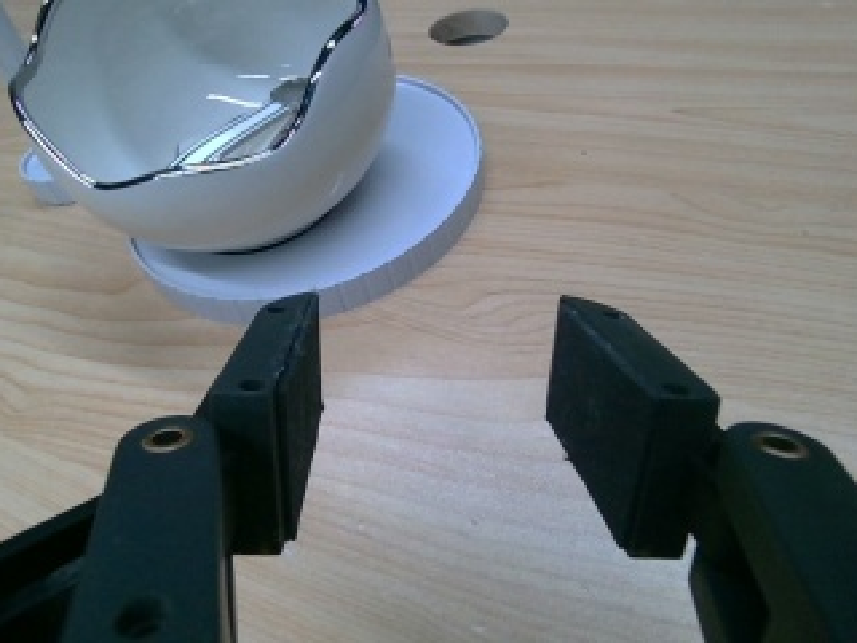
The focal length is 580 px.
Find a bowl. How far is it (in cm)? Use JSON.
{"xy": [204, 105], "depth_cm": 26.2}
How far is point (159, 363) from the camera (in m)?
0.227
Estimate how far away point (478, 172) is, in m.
0.250
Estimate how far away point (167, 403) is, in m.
0.214
